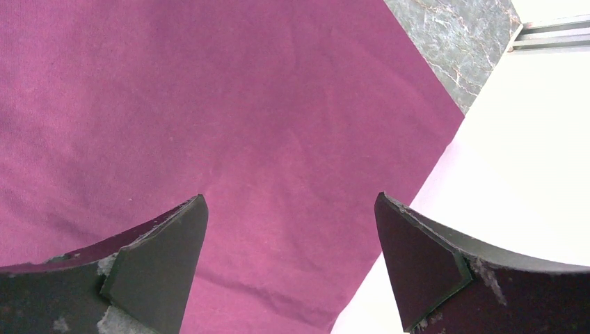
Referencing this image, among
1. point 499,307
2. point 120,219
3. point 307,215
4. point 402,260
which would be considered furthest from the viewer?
point 307,215

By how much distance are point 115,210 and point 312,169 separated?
0.17m

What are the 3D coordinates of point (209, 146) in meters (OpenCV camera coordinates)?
(-0.070, -0.018, 0.250)

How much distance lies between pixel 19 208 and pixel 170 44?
6.10 inches

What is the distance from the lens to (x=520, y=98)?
0.38 metres

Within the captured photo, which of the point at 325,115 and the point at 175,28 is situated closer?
the point at 175,28

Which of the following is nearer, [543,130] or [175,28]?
[175,28]

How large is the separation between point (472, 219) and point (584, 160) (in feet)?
0.39

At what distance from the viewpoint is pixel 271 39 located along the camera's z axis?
24.7 centimetres

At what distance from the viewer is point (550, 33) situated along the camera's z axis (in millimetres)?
373

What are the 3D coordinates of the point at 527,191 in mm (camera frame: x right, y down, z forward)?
(254, 26, 324)

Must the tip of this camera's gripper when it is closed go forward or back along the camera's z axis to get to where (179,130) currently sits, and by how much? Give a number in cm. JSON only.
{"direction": "forward", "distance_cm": 8.7}

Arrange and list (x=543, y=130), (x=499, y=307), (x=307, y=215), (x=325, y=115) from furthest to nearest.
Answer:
1. (x=543, y=130)
2. (x=307, y=215)
3. (x=325, y=115)
4. (x=499, y=307)

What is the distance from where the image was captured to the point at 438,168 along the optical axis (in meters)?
0.39

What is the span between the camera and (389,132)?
12.84 inches

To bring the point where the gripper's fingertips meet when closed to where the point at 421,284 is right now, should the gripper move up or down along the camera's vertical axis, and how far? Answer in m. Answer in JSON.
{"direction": "down", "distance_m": 0.021}

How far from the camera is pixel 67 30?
0.19m

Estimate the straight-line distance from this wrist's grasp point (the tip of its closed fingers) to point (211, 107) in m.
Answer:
0.13

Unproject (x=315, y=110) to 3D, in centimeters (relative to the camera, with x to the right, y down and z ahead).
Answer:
(2.1, -5.3, 28.2)

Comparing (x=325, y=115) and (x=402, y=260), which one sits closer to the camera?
(x=402, y=260)

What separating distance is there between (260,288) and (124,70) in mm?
235

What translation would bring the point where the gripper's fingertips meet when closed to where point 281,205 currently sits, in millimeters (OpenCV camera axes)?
(-10, 20, 145)

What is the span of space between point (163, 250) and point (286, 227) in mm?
212

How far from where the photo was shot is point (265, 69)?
0.25 m

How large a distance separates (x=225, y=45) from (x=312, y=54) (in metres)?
0.08

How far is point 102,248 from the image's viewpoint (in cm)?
8.4

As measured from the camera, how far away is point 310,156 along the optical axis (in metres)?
0.29
